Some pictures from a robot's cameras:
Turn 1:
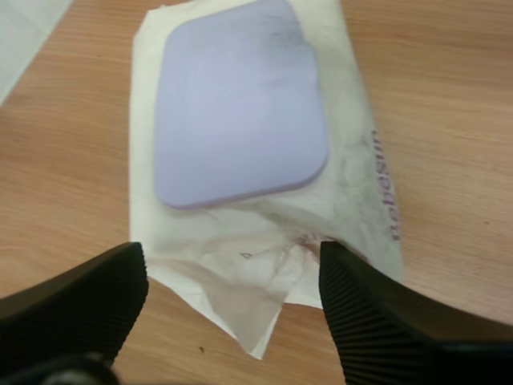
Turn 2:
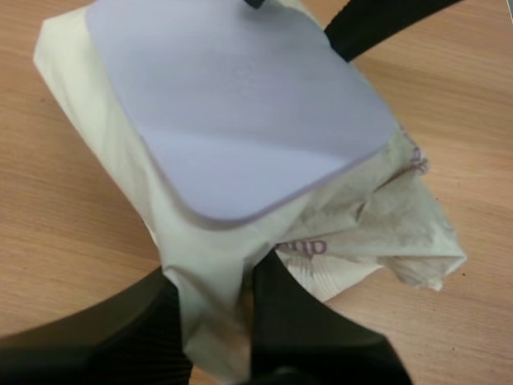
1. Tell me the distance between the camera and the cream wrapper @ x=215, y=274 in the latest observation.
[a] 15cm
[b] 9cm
[b]
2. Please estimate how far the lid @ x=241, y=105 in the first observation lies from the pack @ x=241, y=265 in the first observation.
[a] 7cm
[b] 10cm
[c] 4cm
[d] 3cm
[a]
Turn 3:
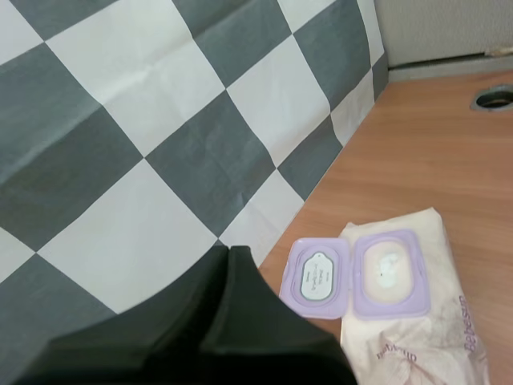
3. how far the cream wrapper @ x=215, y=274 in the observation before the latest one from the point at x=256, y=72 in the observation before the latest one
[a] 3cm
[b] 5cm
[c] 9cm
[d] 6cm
[d]
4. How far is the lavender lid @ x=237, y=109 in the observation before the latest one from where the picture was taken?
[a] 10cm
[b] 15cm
[a]
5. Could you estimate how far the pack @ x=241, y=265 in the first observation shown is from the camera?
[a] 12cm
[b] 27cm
[a]
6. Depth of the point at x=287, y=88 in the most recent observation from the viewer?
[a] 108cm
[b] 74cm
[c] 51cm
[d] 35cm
[c]
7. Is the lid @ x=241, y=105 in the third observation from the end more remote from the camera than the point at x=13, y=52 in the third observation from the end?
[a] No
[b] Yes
[a]
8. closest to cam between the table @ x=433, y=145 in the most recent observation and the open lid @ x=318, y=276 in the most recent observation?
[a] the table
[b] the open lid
[b]
